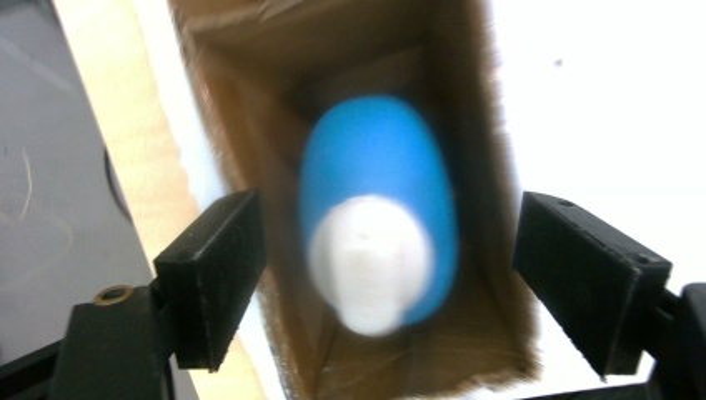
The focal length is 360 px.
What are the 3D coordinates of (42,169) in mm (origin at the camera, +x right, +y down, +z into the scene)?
(-951, -96, 1096)

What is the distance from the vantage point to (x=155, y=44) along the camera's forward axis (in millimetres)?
300

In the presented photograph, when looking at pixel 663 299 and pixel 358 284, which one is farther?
pixel 358 284

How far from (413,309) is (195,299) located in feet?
0.261

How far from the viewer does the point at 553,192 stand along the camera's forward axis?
0.879 ft

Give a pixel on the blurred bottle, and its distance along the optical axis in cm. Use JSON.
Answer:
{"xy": [378, 162], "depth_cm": 12.4}

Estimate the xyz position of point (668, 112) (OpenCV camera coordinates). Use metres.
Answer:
(0.218, -0.061, 0.248)

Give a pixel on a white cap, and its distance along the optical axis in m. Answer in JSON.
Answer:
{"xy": [372, 272], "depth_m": 0.121}

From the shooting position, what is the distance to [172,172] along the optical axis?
0.328 metres

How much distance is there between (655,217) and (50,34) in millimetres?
1398

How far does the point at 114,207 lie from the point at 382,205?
3.961 feet

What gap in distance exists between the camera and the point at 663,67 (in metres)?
0.244

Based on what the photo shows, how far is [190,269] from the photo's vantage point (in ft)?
0.222

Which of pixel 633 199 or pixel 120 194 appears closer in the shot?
pixel 633 199

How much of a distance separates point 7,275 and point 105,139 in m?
1.309

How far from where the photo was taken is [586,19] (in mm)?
245

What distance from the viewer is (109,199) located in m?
1.077

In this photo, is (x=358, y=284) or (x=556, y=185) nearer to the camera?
(x=358, y=284)

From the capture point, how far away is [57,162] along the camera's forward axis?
1.083 meters
